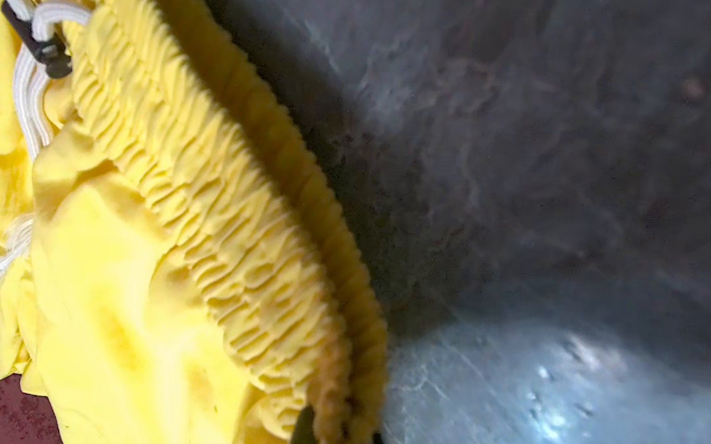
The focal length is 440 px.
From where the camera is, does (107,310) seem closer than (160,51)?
No

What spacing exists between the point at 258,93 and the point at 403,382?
0.078m

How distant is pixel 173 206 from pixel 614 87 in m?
0.095

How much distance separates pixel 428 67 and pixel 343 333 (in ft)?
0.167

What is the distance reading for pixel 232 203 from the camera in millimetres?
97

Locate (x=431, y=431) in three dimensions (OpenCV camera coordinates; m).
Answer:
(0.019, 0.051, 0.121)

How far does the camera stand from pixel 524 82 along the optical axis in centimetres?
6.7

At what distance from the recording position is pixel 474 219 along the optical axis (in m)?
0.084

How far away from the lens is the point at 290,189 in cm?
9.5

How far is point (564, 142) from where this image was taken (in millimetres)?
68

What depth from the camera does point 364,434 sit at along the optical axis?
82 mm

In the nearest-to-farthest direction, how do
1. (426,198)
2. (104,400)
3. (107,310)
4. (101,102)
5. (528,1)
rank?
(528,1)
(426,198)
(101,102)
(107,310)
(104,400)

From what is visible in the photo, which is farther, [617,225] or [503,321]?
[503,321]

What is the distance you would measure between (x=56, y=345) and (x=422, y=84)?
0.781 feet

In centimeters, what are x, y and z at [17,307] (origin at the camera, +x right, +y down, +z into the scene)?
(-19.5, 4.6, 24.4)

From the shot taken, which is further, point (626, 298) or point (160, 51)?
point (160, 51)

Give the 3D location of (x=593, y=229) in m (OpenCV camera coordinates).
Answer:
(0.037, 0.001, 0.072)

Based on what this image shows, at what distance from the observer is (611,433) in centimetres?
8.8

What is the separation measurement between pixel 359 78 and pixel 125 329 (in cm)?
13.6

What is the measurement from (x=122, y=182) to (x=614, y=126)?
4.75 inches

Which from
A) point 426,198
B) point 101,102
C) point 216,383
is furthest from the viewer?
point 216,383

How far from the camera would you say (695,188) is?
6.1 cm

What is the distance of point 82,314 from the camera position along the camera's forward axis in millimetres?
166
